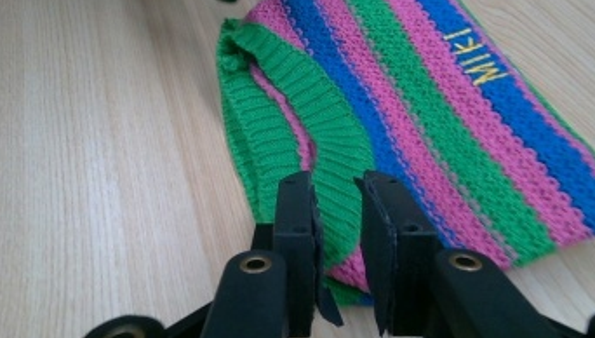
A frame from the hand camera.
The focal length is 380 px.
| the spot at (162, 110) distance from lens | 18 cm. |
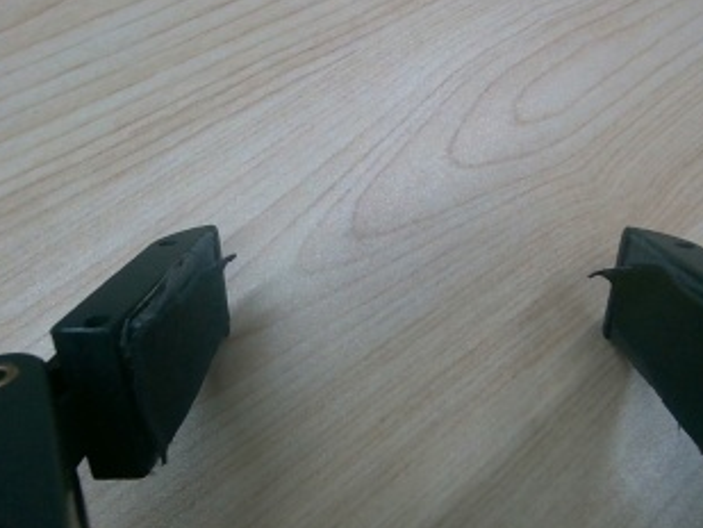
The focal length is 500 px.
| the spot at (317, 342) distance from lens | 12 cm. |
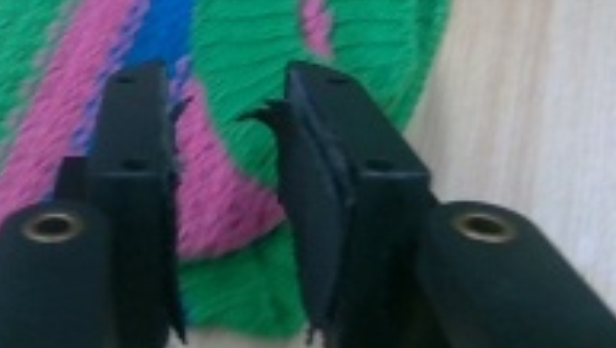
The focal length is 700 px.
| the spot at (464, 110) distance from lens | 15 cm. |
